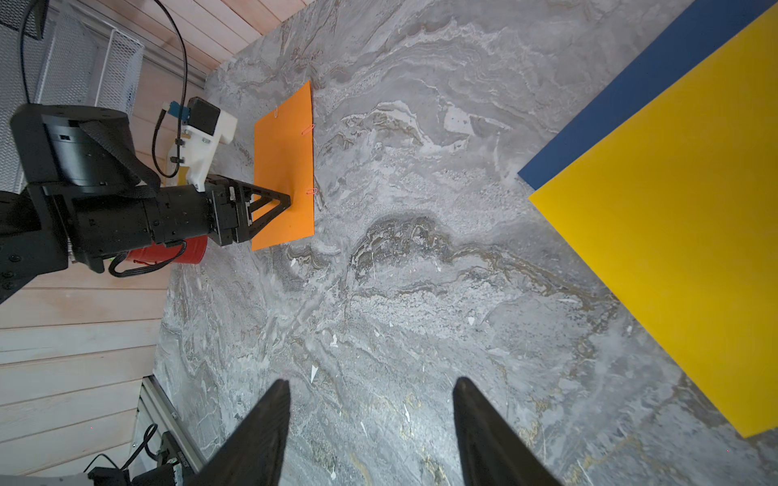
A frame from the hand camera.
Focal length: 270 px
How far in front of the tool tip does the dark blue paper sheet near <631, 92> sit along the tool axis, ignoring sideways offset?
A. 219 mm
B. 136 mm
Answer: B
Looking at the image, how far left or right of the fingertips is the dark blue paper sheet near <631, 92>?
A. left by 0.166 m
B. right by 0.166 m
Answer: B
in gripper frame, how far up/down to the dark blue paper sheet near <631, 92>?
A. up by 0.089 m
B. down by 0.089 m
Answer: A
